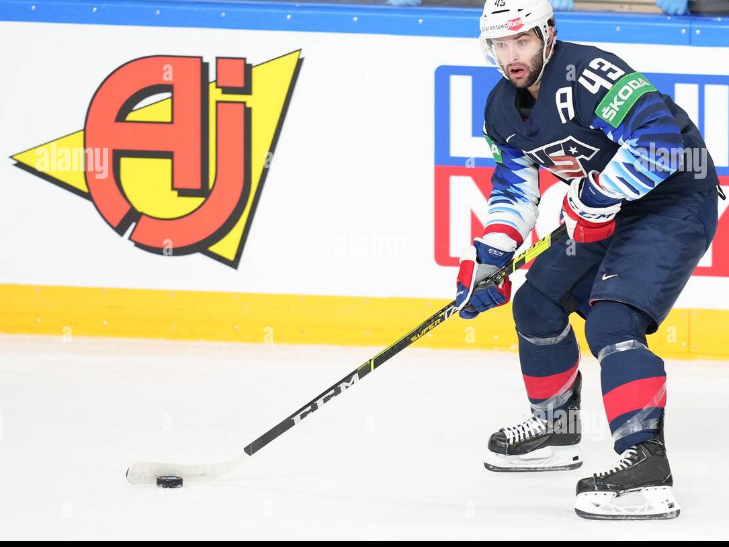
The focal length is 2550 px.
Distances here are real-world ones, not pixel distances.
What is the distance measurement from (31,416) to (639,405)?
2517 millimetres

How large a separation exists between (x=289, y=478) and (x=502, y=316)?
2857 millimetres

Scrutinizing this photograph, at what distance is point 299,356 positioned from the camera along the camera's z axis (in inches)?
366

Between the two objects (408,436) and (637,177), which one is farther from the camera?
(408,436)

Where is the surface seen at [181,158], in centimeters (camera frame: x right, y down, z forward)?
(-68, -43, 952)

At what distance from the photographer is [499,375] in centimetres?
894

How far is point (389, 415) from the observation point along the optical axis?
8.06 metres

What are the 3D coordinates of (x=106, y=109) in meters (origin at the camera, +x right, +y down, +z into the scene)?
(-0.97, -0.61, 9.55)

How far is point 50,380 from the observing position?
8.65m

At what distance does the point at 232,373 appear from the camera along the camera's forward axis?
29.2ft

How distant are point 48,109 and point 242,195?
819 mm

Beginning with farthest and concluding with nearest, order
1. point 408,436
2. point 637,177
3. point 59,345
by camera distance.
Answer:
point 59,345, point 408,436, point 637,177

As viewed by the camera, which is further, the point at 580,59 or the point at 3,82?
the point at 3,82

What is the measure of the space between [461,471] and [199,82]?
3017mm

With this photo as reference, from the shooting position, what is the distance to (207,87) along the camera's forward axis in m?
9.52

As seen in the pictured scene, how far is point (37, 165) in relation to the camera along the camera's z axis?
9.65 meters

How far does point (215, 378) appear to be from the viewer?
878cm

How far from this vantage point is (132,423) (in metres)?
7.74

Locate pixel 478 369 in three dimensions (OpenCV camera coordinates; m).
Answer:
(0.40, 0.34, 9.06)

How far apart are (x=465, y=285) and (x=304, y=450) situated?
837mm

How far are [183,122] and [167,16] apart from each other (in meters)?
0.40

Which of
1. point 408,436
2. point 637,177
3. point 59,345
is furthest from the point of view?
point 59,345

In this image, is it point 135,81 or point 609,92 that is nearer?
point 609,92
